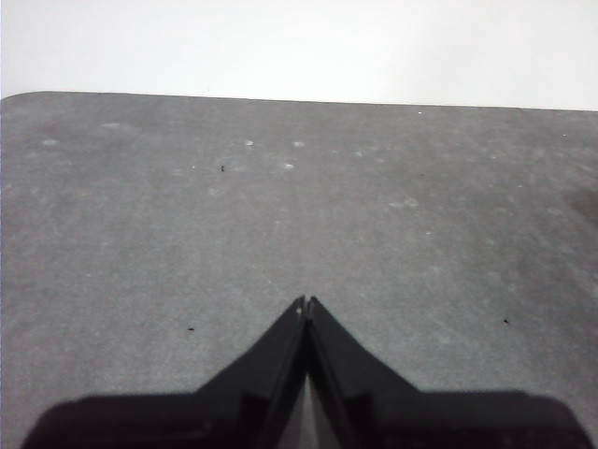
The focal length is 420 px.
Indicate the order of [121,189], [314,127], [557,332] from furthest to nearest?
[314,127], [121,189], [557,332]

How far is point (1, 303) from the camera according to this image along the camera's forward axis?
0.29 meters

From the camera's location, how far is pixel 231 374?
0.280 ft

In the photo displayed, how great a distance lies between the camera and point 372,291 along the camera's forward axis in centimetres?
32.6

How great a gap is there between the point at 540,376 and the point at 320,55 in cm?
59.8

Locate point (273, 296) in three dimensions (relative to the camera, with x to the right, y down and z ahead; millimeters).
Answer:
(-24, 53, 315)

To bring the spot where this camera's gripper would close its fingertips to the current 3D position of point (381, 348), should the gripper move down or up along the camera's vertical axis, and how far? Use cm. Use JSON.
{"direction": "down", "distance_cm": 5.4}

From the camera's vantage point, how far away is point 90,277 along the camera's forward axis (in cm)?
32.0

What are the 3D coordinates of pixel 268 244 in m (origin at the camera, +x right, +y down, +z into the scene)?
(-0.033, 0.017, 0.371)

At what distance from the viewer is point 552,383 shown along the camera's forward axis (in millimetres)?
264

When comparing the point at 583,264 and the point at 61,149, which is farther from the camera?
the point at 61,149

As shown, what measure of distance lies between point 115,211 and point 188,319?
16.7 cm

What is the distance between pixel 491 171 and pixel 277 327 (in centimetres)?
50.0

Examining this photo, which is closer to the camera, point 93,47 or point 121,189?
point 121,189

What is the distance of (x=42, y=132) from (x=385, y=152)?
45.0 cm

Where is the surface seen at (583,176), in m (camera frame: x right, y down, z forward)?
(0.349, -0.062, 0.537)

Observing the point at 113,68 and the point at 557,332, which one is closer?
the point at 557,332

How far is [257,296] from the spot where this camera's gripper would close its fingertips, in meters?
0.19

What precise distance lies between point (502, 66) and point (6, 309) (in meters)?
0.79

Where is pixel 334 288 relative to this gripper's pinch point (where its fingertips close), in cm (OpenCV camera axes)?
(2.2, 2.2, 19.3)

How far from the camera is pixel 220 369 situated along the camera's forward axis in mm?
257

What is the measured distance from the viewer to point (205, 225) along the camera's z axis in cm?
39.0

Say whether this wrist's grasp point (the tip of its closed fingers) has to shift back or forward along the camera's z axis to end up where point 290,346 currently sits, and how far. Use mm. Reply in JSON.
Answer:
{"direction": "back", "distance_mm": 35}

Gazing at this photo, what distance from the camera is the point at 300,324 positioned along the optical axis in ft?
0.36

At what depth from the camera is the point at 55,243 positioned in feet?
1.16

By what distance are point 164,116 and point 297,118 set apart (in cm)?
19.9

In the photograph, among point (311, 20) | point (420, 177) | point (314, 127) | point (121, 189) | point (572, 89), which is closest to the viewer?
point (121, 189)
